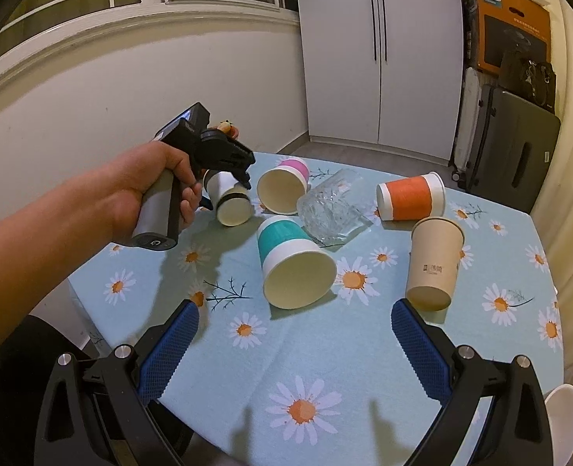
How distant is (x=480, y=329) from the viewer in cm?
18.6

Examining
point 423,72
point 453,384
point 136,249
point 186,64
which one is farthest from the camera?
point 423,72

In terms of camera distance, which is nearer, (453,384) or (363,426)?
(453,384)

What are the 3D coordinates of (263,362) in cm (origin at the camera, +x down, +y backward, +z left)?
(12.5, -20.8, 2.3)

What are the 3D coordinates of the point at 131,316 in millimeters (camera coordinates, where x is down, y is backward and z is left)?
(109, -255, 206)

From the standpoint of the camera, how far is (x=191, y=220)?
22.3 centimetres

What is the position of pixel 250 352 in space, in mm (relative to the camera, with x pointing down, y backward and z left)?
(119, -217, 37)

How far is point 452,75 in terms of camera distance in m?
0.90

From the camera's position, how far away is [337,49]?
1.14 metres

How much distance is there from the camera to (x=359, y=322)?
0.23 meters

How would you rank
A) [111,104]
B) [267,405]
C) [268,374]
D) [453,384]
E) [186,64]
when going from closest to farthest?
[453,384] → [267,405] → [268,374] → [111,104] → [186,64]

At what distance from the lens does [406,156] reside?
1.42 m

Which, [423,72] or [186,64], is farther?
[423,72]

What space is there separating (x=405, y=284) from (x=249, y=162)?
25.1 cm

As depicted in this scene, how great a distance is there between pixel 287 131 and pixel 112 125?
1.12m

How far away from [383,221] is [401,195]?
5.5 cm

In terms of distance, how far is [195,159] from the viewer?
25.1cm

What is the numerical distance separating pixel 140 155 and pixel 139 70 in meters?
0.69

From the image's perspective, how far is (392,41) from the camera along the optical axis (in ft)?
3.13

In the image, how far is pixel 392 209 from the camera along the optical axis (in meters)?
0.31

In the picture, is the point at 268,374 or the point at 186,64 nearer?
the point at 268,374

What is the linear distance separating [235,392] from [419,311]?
0.21m

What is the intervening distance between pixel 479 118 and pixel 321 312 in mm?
1231
